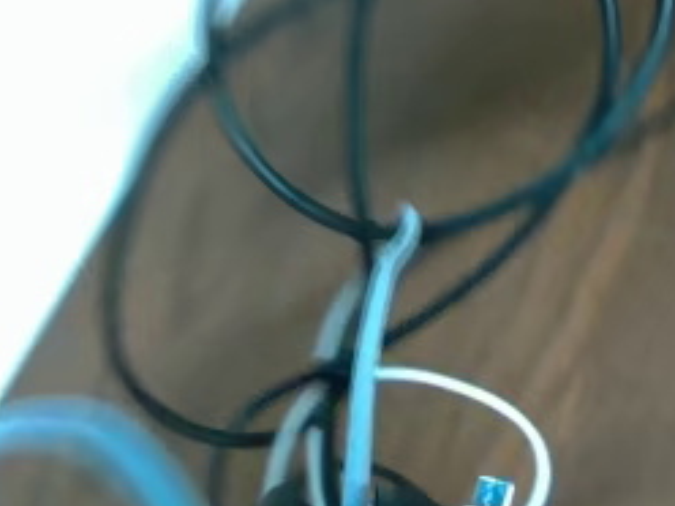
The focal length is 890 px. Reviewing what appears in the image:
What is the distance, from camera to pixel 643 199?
1.528 ft

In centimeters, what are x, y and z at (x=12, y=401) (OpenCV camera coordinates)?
(-21.0, 9.6, 57.6)

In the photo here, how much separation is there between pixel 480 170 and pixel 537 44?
0.095 meters

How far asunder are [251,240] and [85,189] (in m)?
0.130

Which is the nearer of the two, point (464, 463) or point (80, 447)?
point (464, 463)

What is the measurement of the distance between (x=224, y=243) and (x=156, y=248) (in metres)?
0.053

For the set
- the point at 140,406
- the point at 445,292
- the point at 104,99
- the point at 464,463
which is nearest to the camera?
the point at 464,463

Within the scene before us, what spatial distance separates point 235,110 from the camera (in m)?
0.610

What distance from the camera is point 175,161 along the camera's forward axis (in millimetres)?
622

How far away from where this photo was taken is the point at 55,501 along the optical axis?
1.720 ft

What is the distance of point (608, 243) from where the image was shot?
18.17 inches

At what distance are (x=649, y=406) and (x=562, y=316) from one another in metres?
0.063

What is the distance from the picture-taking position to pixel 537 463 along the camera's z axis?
1.386 feet

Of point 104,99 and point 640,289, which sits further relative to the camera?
point 104,99

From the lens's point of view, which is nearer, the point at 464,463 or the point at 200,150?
the point at 464,463

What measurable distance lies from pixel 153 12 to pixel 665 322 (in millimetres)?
398

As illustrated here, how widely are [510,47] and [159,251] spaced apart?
10.36 inches

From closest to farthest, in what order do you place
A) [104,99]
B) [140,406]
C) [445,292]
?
[445,292], [140,406], [104,99]

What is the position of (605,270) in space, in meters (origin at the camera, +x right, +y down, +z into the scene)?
(0.138, 0.009, 0.455)

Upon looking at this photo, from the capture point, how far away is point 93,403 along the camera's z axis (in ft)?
1.797

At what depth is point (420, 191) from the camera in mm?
526

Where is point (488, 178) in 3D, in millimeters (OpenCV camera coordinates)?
(88, -44, 512)

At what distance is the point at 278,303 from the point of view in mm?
528
